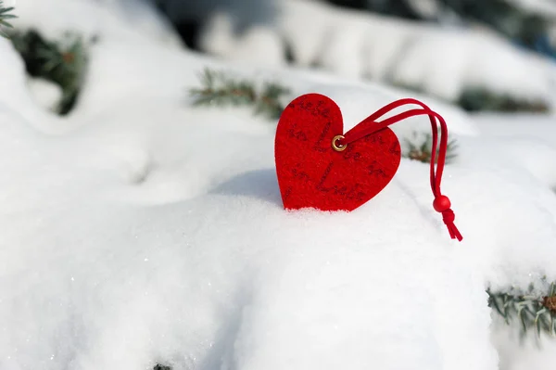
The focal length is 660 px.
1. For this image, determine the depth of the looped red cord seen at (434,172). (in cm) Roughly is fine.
33
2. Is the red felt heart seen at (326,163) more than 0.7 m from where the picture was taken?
Nope.
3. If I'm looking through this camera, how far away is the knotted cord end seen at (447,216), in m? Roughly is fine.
0.32
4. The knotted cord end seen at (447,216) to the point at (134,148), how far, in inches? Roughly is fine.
8
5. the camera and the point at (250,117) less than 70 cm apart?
Yep.
